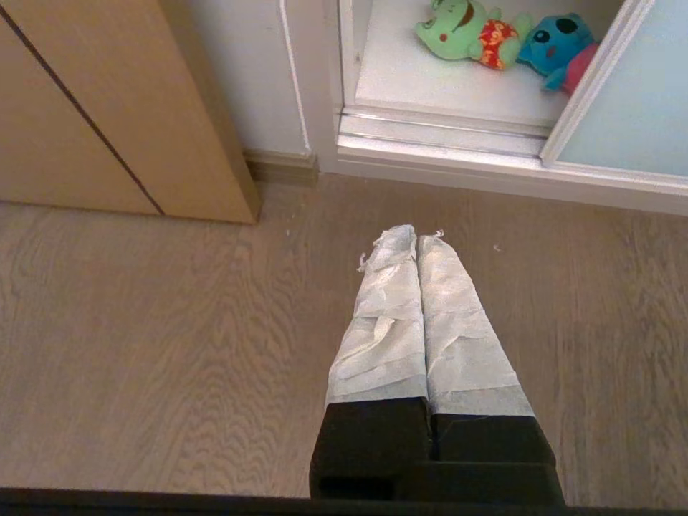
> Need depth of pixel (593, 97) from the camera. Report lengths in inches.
Somewhere near 24.8 inches.
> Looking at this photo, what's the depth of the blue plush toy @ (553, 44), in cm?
Somewhere near 79.5 centimeters.
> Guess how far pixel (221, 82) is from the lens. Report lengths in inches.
Approximately 26.7 inches.
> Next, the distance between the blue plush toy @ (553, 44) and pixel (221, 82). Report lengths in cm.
Close to 56.6 centimeters.
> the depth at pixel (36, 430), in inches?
The depth is 28.1 inches.
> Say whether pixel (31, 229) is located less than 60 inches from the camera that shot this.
Yep.
